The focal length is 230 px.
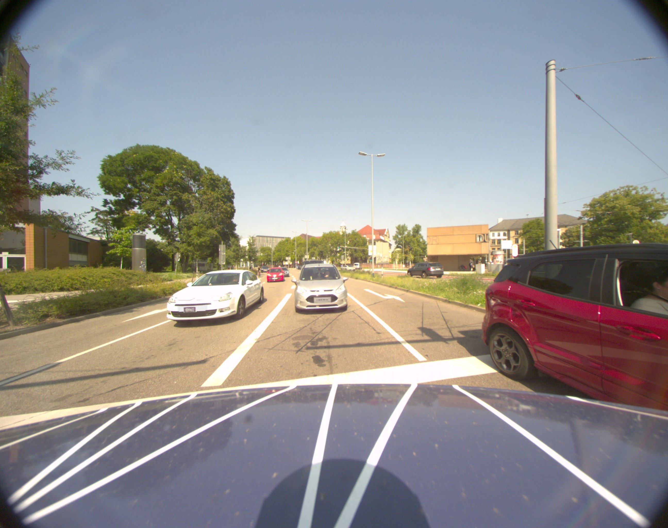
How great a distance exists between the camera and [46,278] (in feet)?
46.6

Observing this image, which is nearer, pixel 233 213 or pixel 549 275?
pixel 549 275

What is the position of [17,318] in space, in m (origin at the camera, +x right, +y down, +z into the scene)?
(-9.58, 1.57, 7.07)

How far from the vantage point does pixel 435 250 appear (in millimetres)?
39774

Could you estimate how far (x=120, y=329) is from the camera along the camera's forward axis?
678 cm

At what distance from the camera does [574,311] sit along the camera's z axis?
2.54 meters

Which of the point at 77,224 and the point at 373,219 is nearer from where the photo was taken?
the point at 77,224

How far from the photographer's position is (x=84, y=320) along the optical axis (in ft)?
25.5

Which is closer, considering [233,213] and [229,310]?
[229,310]

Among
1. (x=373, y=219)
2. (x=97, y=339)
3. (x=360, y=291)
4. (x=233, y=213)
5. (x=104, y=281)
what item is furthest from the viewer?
(x=233, y=213)

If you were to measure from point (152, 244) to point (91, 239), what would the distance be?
16.5 meters

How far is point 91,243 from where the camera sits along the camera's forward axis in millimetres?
29036

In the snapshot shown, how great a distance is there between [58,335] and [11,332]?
3.37 ft

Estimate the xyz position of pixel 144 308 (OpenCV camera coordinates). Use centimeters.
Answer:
(-826, 180, 1017)

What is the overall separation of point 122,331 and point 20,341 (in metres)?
2.02

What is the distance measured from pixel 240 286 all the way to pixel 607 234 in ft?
292

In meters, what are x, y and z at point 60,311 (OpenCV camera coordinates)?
(-8.51, 1.40, 7.25)

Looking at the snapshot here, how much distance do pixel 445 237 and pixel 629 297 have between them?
133ft

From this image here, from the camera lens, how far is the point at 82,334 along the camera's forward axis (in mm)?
6322

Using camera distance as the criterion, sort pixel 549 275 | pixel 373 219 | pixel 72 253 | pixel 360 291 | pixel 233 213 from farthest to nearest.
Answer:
1. pixel 233 213
2. pixel 72 253
3. pixel 373 219
4. pixel 360 291
5. pixel 549 275

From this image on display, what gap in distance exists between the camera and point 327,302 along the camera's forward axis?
7.47 meters

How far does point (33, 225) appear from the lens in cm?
629

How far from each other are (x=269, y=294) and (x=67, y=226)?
8.33 metres
